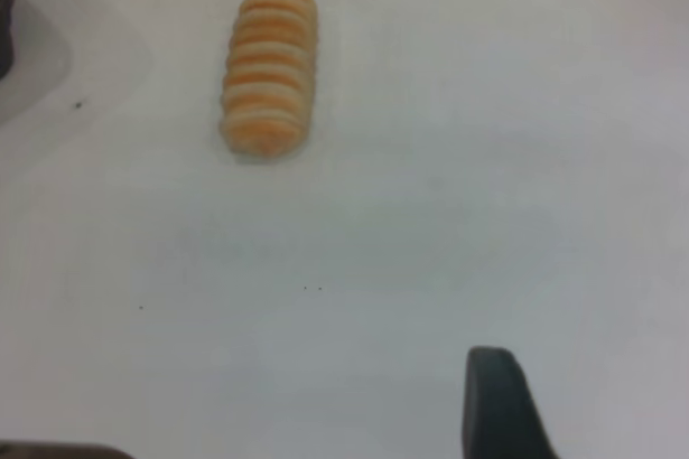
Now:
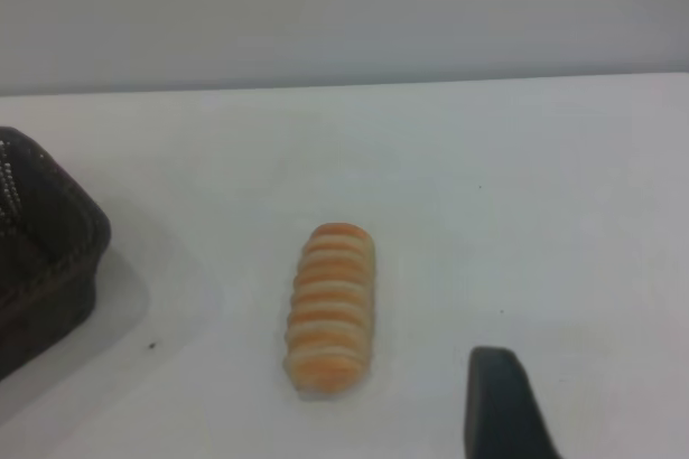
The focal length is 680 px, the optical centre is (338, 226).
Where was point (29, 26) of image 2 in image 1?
out of view
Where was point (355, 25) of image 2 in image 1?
out of view
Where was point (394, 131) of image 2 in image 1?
out of view
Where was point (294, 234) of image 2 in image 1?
out of view
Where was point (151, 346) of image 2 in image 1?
[77, 106]
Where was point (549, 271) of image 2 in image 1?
[496, 42]
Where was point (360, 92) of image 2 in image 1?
out of view
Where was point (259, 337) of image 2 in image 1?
[193, 101]
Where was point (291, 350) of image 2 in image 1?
[227, 113]
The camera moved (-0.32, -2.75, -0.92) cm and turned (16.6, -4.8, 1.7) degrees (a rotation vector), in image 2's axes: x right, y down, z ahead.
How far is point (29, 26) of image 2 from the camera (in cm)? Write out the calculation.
Match in image 1: out of view, so can't triangulate
Depth ~ 72.6 cm
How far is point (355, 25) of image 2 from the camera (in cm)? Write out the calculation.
Match in image 1: out of view, so can't triangulate
Depth ~ 71.6 cm
